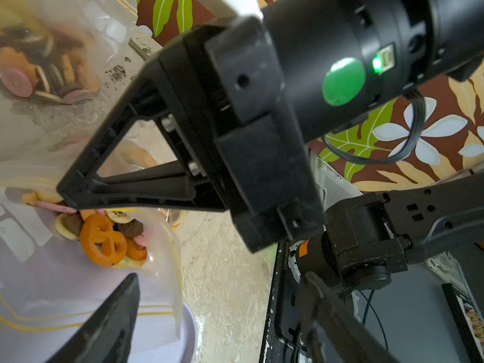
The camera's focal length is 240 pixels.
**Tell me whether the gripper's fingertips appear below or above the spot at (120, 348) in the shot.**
The gripper's fingertips appear above the spot at (120, 348) in the shot.

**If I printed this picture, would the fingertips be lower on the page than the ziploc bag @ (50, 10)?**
Yes.

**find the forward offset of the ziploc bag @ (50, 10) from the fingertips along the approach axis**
Something like 0.216 meters.

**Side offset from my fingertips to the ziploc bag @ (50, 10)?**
Probably 0.177 meters to the left.

